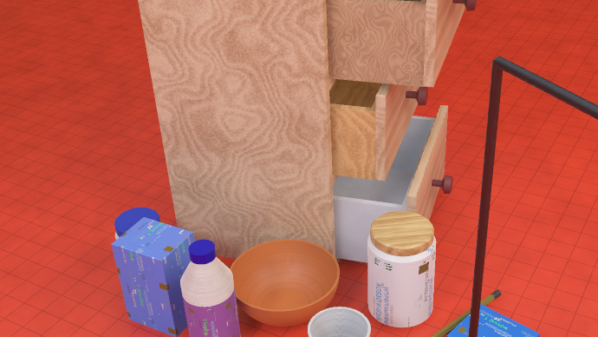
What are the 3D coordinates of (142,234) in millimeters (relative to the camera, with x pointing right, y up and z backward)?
(-193, -82, -947)

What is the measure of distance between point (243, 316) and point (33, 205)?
459mm

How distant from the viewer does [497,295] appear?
38.96 inches

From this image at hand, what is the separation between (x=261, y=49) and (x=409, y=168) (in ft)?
1.406

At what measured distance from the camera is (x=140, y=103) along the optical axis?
154.1 centimetres

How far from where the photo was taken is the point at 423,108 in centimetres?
145.9

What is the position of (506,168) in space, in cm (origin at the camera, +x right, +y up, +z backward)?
(34.4, -0.1, -126.0)

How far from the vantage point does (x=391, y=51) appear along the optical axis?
87.8 centimetres

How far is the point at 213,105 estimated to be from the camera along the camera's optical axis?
0.969 meters

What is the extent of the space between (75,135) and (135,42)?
445 millimetres

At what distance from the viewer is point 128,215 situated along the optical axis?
40.31 inches

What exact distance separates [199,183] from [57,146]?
1.578ft

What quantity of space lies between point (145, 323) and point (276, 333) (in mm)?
171

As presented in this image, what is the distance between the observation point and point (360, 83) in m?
1.190

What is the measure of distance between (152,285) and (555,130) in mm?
793

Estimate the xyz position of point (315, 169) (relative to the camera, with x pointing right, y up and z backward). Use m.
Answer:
(0.020, -0.002, -0.971)

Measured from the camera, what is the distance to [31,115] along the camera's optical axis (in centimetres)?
152.1

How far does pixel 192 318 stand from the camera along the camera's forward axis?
2.935ft
